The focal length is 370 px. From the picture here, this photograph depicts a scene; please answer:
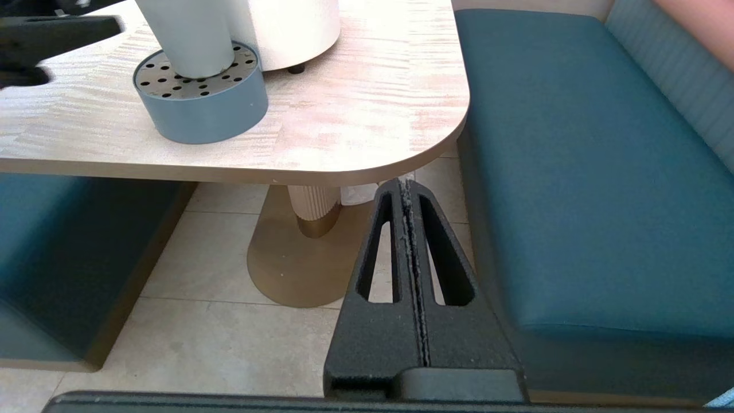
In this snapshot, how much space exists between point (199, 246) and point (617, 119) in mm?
1237

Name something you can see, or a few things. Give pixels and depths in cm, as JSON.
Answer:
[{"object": "grey-blue cup", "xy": [191, 41], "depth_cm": 33.1}]

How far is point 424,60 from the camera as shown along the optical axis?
0.470 meters

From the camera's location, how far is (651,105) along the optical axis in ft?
3.039

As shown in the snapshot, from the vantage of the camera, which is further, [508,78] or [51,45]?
[508,78]

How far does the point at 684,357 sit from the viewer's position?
0.598m

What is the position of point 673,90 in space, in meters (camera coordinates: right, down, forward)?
(0.809, -0.312, 0.965)

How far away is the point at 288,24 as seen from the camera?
1.324 feet

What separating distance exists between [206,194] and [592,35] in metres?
1.411

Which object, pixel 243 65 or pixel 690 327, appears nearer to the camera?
pixel 243 65

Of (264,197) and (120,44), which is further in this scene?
(264,197)

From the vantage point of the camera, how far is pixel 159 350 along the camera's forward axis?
38.35 inches

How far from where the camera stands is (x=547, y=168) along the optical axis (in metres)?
0.777

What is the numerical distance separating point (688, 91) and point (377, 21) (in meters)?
0.878

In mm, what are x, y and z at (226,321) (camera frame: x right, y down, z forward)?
(-394, 314, 1025)

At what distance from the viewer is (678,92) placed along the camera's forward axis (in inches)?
37.51

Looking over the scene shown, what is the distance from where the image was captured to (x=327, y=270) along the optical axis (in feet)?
3.693

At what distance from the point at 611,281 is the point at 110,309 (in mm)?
1126
